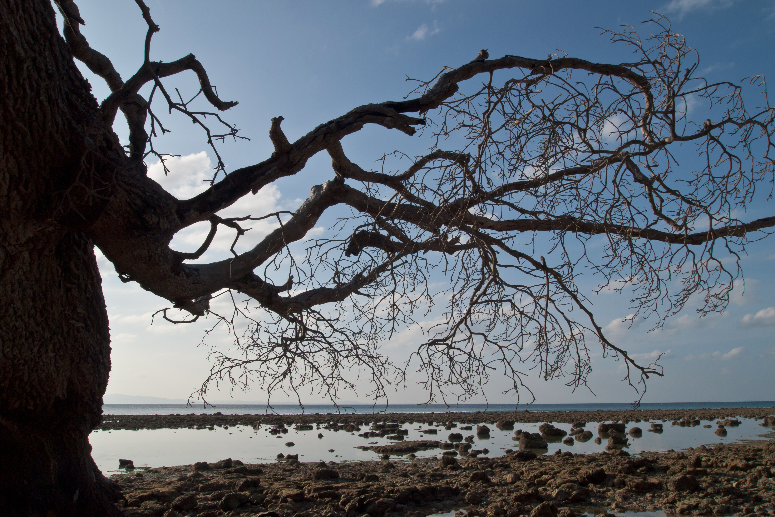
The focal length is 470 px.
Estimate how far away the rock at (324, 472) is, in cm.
618.0
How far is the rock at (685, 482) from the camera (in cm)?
455.5
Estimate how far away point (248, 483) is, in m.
5.57
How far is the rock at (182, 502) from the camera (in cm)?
454.3
